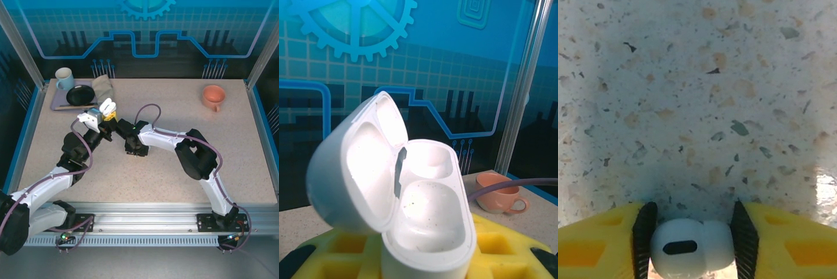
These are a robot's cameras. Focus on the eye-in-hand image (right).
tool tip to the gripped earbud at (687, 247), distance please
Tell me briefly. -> The fingertips are 1.0 centimetres from the gripped earbud at (687, 247).
